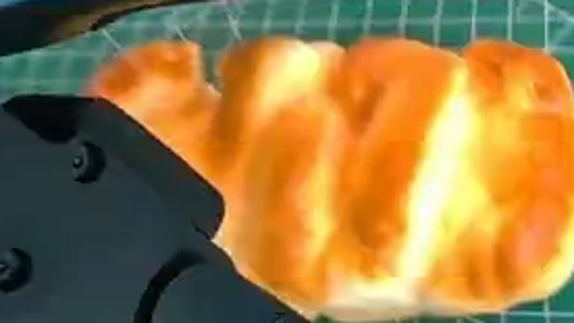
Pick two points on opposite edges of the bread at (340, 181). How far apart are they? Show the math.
Physical span ≈ 5.7 cm
Edges: (340, 46), (340, 319)
Span in the image = 319 − 46 = 273 px
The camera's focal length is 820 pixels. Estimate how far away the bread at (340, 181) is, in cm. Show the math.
Distance from the camera = focal length × physical span / span in the image = 820 × 5.7 / 273 = 17.1 cm
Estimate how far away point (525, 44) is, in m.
0.22
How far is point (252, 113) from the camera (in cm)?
16.8
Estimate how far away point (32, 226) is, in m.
0.08
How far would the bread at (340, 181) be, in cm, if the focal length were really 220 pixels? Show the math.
Distance from the camera = focal length × physical span / span in the image = 220 × 5.7 / 273 = 4.6 cm
